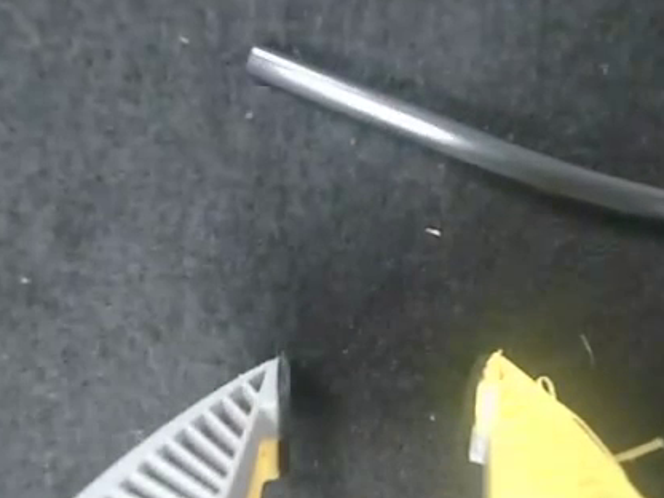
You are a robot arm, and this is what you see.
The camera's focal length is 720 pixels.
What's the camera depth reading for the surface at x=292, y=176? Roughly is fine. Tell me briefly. I'd say 0.13 m.
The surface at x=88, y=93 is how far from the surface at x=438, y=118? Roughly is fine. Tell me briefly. About 0.06 m apart.
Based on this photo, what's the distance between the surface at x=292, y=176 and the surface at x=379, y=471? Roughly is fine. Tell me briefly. About 0.06 m.
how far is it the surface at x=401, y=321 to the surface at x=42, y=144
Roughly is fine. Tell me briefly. I get 0.07 m.
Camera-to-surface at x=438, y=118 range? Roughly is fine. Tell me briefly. Roughly 0.12 m.
